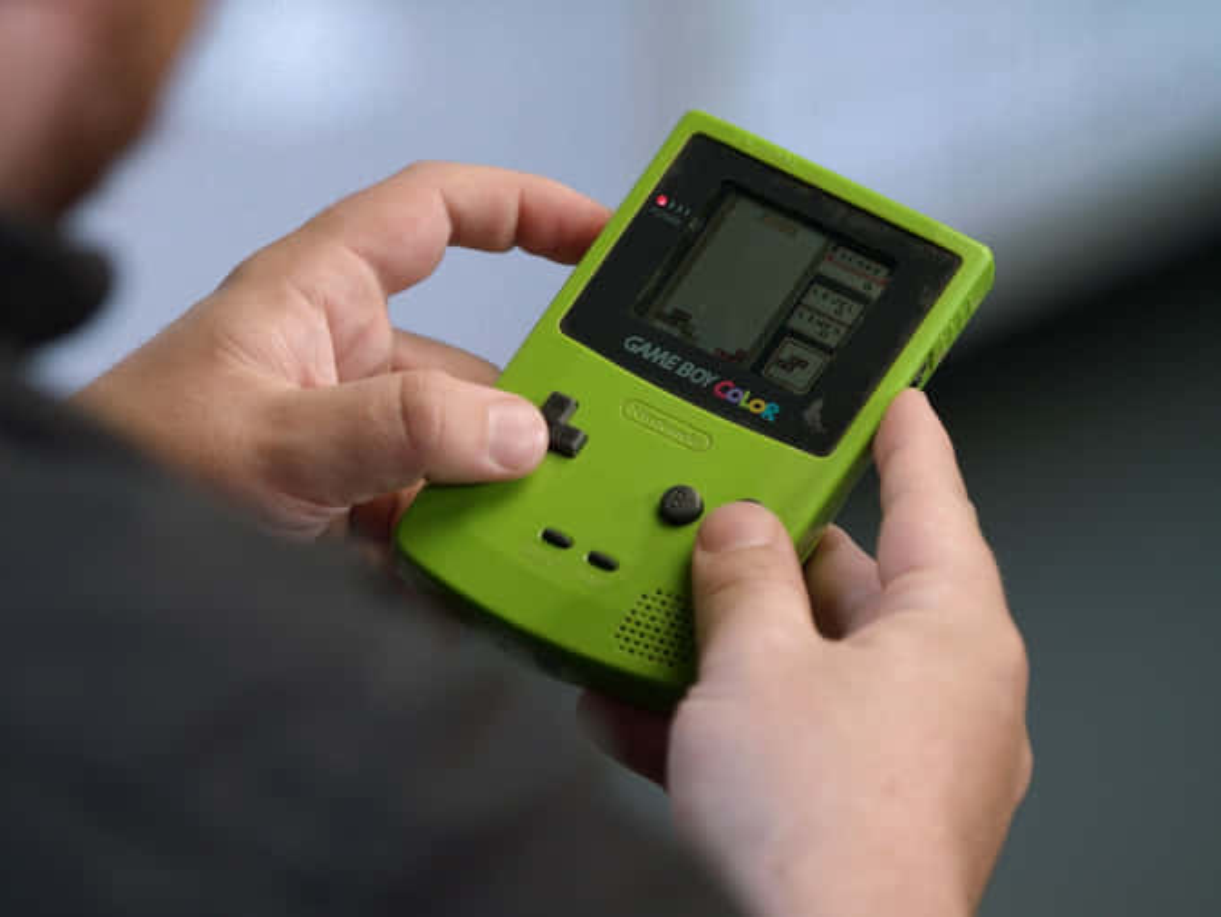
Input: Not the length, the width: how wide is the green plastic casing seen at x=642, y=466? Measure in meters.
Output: 0.08 m
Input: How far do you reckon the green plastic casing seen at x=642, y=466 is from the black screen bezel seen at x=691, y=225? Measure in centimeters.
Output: 7 cm
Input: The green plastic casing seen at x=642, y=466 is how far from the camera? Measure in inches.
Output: 21 in
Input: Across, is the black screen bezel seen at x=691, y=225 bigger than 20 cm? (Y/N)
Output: N
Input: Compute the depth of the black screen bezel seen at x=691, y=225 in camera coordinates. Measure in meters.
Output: 0.55 m
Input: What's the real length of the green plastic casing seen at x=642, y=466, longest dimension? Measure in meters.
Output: 0.13 m
